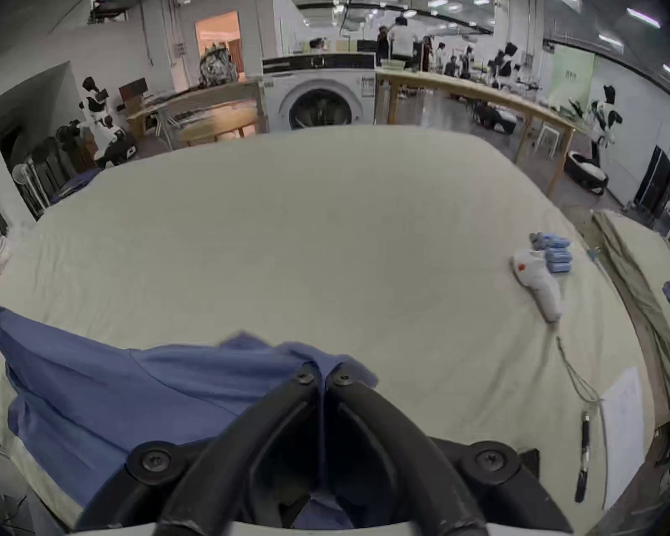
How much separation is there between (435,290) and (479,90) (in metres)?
1.410

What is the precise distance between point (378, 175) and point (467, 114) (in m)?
4.850

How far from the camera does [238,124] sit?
4.271 feet

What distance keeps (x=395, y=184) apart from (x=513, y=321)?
35.7 centimetres

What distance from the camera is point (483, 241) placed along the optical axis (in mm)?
375

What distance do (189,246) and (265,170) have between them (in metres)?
0.282

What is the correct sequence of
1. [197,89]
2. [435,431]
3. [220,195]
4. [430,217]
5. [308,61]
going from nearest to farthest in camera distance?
1. [435,431]
2. [430,217]
3. [220,195]
4. [308,61]
5. [197,89]

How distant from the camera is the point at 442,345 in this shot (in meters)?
0.263

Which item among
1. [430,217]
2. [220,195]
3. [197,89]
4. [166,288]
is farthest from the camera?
[197,89]

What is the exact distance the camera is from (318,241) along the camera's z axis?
1.233ft

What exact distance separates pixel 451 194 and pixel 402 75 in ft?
3.285

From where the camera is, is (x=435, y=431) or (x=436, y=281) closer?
(x=435, y=431)

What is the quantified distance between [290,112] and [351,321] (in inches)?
50.08

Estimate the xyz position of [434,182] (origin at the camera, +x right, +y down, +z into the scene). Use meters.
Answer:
(0.232, -0.196, 0.500)

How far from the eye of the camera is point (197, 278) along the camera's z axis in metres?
0.327

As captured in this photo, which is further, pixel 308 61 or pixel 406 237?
pixel 308 61

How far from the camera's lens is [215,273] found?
13.21 inches

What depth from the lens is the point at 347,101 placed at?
108.3cm

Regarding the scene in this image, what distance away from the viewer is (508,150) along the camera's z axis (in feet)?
7.848

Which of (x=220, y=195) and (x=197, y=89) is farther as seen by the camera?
(x=197, y=89)

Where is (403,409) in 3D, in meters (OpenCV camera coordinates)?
(0.074, 0.150, 0.220)

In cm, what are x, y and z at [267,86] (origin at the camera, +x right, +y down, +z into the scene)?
(-34.4, -95.3, 97.7)

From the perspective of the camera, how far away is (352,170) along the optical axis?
0.528 metres
